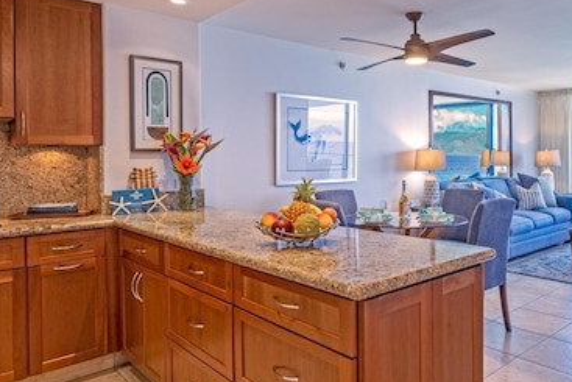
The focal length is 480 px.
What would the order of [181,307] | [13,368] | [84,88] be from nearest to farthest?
[181,307] → [13,368] → [84,88]

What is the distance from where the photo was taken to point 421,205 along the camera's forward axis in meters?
5.83

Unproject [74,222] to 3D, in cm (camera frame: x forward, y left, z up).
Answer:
(296, 122, -18)

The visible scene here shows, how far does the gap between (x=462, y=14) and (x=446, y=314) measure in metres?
2.89

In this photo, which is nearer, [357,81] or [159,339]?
[159,339]

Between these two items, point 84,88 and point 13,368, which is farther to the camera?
point 84,88

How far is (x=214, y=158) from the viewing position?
416cm

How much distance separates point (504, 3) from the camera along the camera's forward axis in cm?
343

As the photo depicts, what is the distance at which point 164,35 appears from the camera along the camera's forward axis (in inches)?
142

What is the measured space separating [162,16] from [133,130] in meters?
0.87

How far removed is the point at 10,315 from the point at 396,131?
4.29 m

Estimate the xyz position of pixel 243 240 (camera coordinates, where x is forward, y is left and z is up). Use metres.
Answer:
(2.14, 0.17, -0.22)

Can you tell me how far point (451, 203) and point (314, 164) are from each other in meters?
1.41

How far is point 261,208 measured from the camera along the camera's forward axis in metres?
4.49

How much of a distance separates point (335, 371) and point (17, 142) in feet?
8.54

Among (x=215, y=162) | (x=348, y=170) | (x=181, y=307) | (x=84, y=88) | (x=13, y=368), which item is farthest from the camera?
(x=348, y=170)

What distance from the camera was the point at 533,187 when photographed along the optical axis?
6.51m

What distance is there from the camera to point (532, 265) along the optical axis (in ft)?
17.2

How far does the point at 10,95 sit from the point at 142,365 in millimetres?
1773

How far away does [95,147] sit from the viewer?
11.2 ft

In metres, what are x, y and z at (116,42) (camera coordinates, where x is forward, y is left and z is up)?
(3.39, 1.14, 1.01)

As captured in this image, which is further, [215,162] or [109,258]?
[215,162]

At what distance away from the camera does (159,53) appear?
11.8 feet
